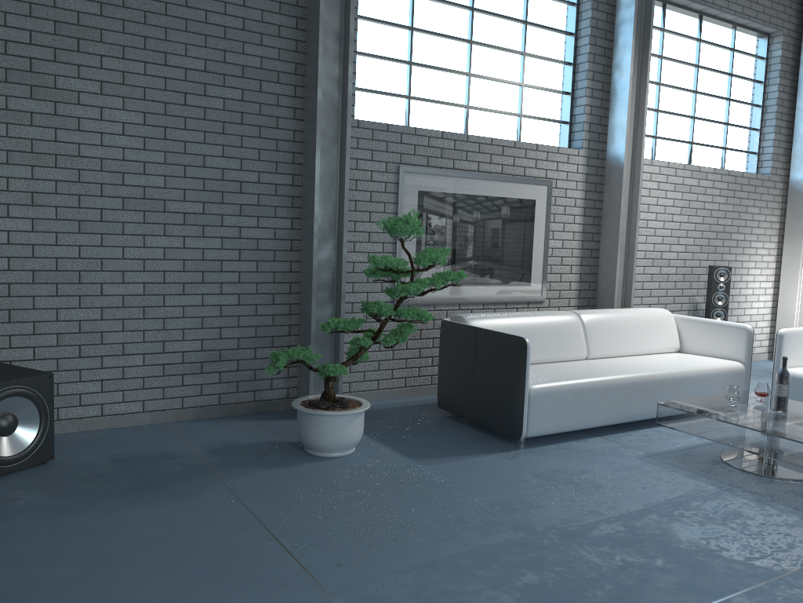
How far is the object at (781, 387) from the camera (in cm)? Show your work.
Edges: (785, 356), (779, 411)
Actual size ~ 31.7 cm
Size in the image = sqrt((785 - 779)**2 + (411 - 356)**2) = 55 px
Focal length ~ 700 px
Distance = focal length * actual size / size in the image = 700 * 31.7 / 55 = 403.5 cm
